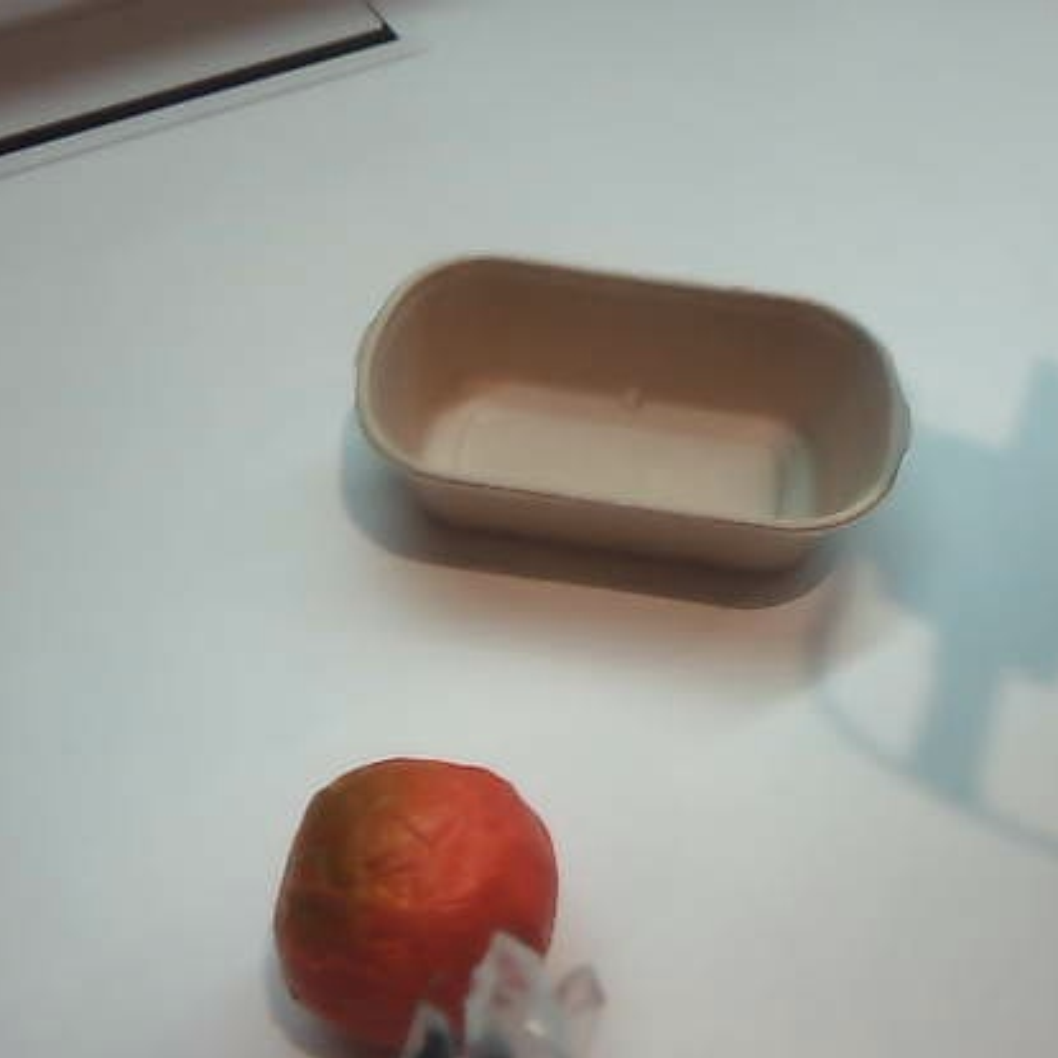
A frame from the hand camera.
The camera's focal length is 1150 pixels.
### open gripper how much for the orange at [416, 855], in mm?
Something like 69 millimetres.

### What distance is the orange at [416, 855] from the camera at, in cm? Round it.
28 centimetres from the camera.

